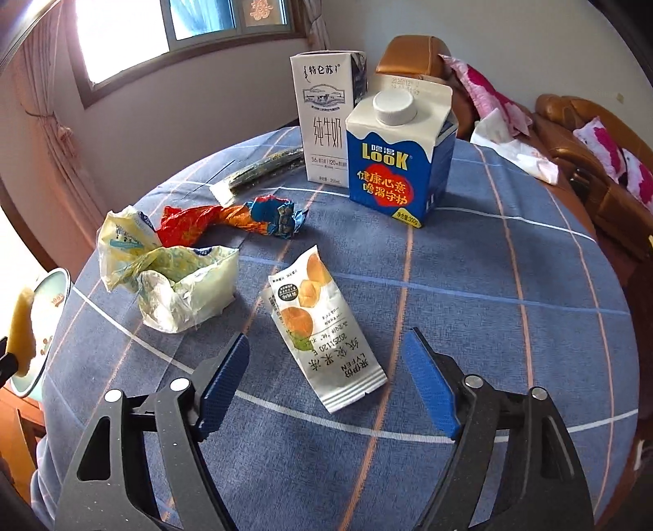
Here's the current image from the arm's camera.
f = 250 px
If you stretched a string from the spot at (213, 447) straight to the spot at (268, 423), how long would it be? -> 0.036 m
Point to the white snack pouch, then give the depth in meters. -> (323, 323), 0.127 m
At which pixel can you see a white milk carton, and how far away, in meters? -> (327, 123), 0.192 m
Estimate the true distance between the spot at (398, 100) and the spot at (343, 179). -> 0.100 m
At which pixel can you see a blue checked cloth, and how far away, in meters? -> (510, 311), 0.133 m
